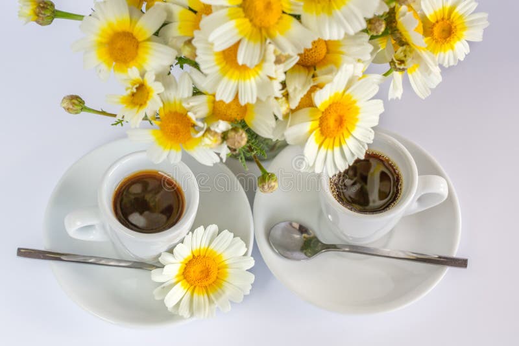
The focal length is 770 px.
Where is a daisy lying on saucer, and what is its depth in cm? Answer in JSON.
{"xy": [204, 273], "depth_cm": 41.0}
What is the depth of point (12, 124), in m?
0.496
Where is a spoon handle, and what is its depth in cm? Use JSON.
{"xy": [82, 259], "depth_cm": 43.2}
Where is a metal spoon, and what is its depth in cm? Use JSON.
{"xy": [311, 246], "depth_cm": 44.4}
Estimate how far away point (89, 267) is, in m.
0.436
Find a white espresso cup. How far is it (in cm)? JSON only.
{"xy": [122, 234], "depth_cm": 39.9}
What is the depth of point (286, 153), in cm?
46.2
